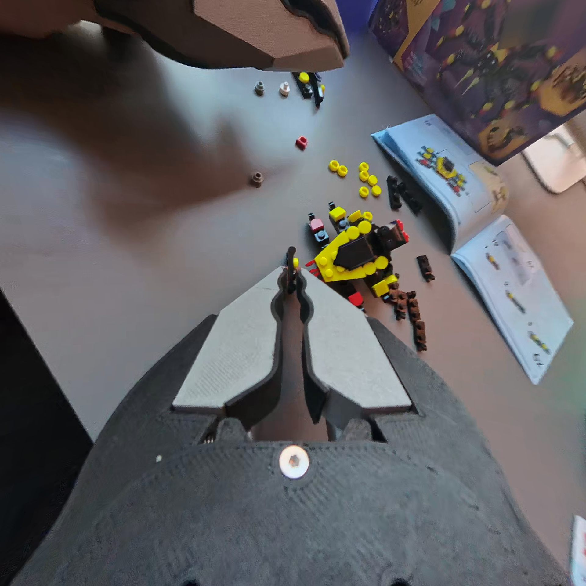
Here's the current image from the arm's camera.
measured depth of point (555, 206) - 302 mm.
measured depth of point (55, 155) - 131 mm.
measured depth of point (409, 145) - 221 mm.
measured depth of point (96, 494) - 48 mm.
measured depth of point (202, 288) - 140 mm.
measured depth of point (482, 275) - 215 mm.
